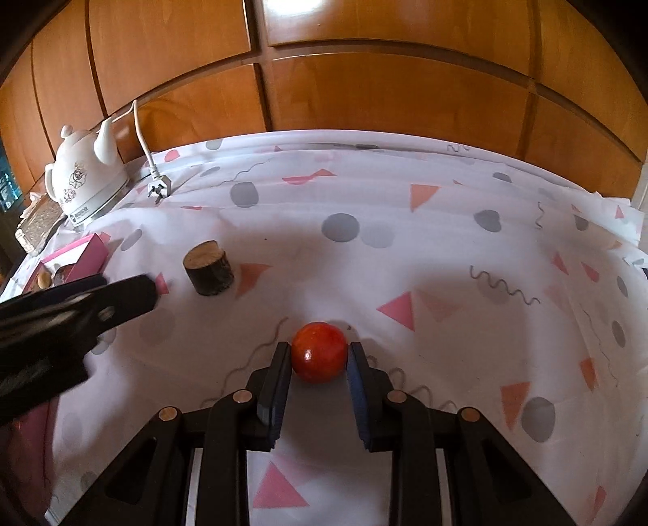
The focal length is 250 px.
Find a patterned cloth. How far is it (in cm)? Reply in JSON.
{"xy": [446, 251], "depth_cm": 17.4}
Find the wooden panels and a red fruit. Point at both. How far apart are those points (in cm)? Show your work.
Wooden panels: at (365, 81), depth ≈ 24.0 cm
Red fruit: at (320, 352), depth ≈ 11.1 cm
Gap across the image ≈ 29.8 cm
Depth gap = 24.0 - 11.1 = 12.9 cm
Distance = √(gap across the image² + depth gap²) = √(29.8² + 12.9²) = 32.5 cm
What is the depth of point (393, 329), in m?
0.139
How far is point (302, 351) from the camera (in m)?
0.112
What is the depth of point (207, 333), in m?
0.143
